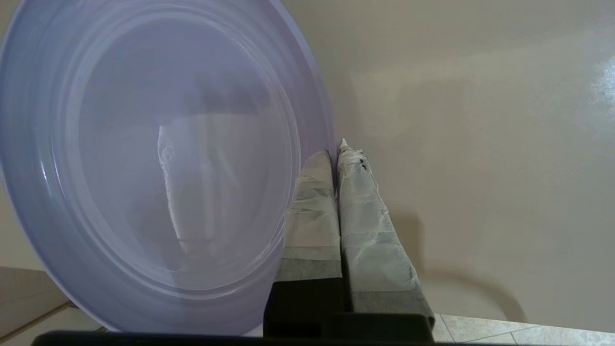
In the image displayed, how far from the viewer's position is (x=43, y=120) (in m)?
0.175

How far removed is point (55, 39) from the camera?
0.160m

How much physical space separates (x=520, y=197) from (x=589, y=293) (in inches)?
1.85

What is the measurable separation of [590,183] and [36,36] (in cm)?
25.9

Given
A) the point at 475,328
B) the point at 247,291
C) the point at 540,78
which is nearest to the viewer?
the point at 540,78

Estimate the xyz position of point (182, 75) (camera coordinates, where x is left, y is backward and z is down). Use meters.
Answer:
(0.070, -0.170, -0.055)

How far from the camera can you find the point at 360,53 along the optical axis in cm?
13.2

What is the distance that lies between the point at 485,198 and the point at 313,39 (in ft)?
0.328

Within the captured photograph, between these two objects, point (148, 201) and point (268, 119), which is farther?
point (148, 201)

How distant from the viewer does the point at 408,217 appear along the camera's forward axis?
0.457 feet

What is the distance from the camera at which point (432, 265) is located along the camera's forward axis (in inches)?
5.51

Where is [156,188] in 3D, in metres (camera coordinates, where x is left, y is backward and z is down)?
(0.094, -0.189, 0.009)

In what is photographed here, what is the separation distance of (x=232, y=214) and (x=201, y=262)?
1.50 inches

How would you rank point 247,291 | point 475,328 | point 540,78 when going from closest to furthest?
point 540,78 < point 475,328 < point 247,291

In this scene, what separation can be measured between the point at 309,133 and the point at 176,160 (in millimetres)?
86

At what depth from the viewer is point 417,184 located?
0.442 feet

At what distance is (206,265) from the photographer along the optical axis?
187 mm

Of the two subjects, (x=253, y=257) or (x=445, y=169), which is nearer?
(x=445, y=169)

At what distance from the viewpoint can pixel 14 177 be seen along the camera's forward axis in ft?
0.564

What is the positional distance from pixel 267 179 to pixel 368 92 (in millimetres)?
71

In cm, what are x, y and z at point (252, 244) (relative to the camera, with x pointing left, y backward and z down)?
(3.3, -17.8, 4.0)

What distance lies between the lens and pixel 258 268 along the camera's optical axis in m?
0.176

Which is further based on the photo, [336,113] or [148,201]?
[148,201]
